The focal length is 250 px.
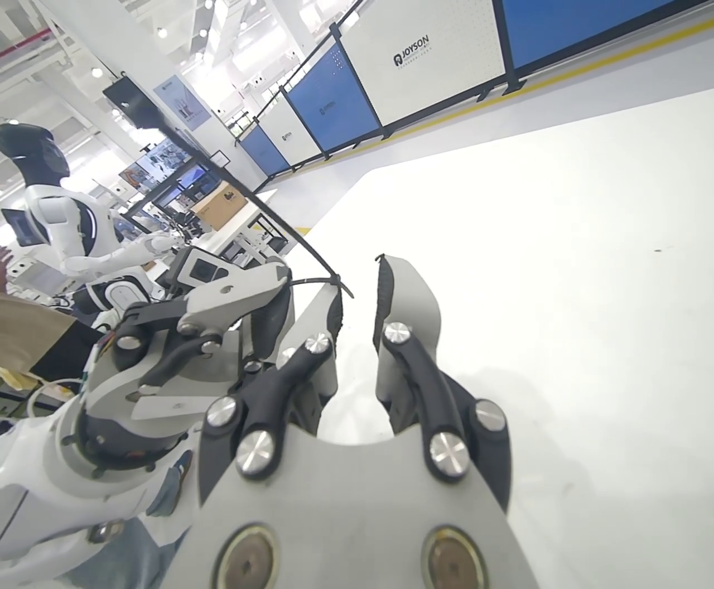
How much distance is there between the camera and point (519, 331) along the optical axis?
206 millimetres

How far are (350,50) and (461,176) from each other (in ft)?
8.393

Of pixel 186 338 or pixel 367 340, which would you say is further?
pixel 367 340

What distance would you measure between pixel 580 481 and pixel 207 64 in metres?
5.536

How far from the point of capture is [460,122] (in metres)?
1.935

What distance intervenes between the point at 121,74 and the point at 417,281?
413.4 centimetres

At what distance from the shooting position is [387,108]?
95.18 inches

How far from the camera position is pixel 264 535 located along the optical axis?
46 millimetres

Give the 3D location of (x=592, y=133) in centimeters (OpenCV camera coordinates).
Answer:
(26.2, -17.2, 29.9)

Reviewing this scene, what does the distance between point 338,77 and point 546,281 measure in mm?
2998

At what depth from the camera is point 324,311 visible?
0.335 ft

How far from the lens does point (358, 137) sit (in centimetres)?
288.3

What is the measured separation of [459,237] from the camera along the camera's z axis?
0.311 meters

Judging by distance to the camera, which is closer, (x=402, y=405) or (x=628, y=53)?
(x=402, y=405)

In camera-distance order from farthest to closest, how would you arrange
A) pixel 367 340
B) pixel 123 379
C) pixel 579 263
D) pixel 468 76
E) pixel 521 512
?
pixel 468 76 > pixel 367 340 > pixel 579 263 > pixel 521 512 > pixel 123 379

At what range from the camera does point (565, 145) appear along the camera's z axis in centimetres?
31.1

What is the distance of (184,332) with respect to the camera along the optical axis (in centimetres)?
11.6

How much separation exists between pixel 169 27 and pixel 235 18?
36.12 inches

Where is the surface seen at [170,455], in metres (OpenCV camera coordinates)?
(-0.144, 0.127, 0.176)

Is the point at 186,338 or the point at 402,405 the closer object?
the point at 402,405

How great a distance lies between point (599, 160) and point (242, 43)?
5.490 metres

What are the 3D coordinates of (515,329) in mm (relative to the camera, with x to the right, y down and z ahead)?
(119, 45, 208)

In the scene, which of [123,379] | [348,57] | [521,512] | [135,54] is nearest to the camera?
[123,379]
